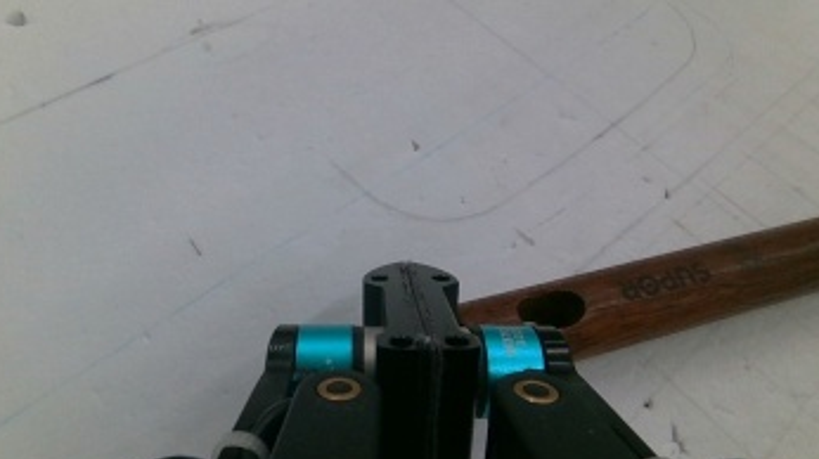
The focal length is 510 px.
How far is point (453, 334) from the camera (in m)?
0.071
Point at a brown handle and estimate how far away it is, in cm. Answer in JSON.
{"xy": [626, 304], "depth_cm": 10.1}
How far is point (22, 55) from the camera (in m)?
0.147
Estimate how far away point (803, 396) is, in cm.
11.5
